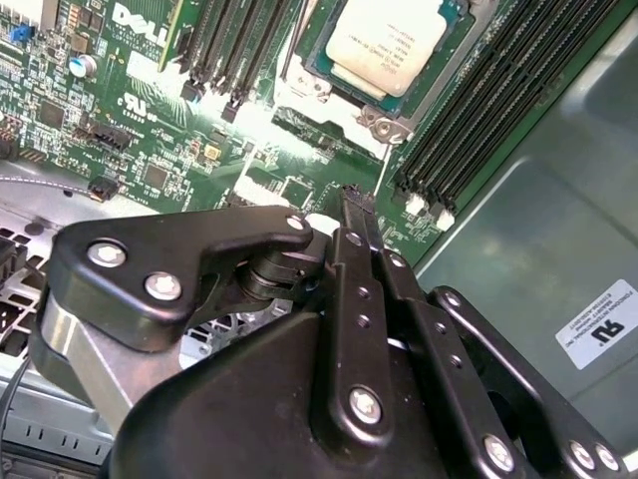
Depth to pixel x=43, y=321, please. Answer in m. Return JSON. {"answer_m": 0.075}
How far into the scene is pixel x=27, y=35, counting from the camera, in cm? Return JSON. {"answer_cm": 17.9}
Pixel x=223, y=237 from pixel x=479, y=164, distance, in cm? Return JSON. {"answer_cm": 16.4}
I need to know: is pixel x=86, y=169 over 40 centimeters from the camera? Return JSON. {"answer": false}
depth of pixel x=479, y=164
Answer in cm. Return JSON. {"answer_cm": 20.9}
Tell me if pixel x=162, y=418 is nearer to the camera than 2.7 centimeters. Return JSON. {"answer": false}
